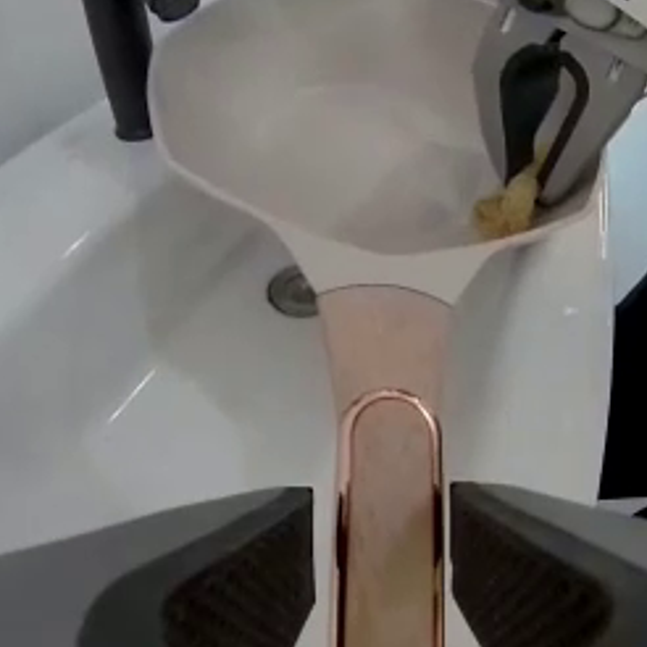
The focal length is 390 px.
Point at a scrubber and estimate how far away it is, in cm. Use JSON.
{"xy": [511, 203], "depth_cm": 22.6}
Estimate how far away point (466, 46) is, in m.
0.318
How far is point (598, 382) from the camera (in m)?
0.173
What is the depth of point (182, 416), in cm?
25.2
